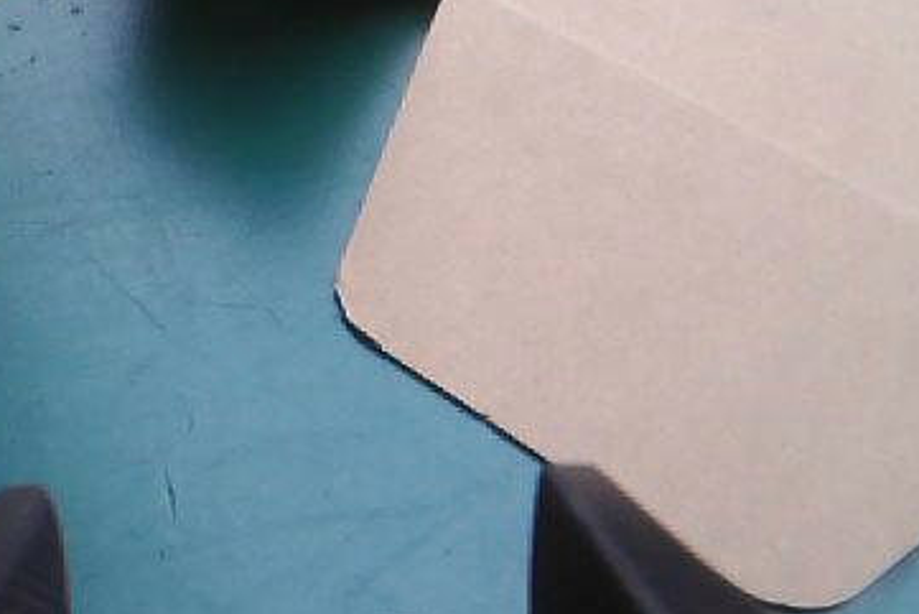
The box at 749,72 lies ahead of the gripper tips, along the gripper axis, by 213 millimetres.
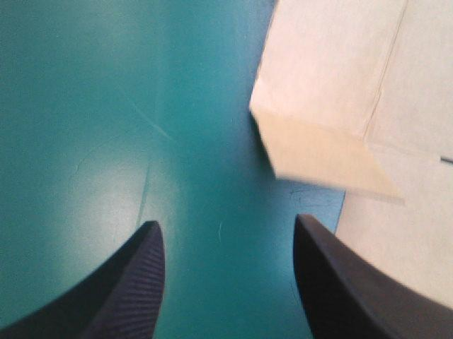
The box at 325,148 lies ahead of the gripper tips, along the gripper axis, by 167 millimetres.
